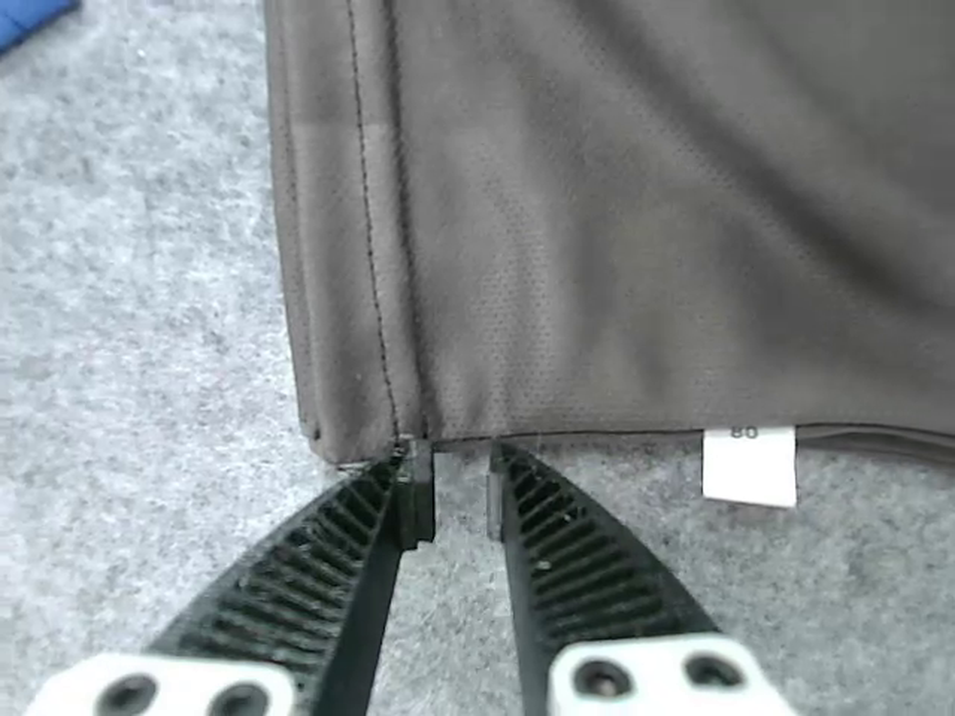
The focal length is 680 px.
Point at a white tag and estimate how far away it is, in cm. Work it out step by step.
Pixel: (748, 461)
Edges: (703, 466), (794, 466)
Apparent size = 794 - 703 = 91 px
Physical size ≈ 1.7 cm
Depth = focal length × physical size / apparent size = 680 × 1.7 / 91 = 12.7 cm
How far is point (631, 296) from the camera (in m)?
0.126
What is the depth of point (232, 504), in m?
0.139
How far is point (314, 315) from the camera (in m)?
0.122
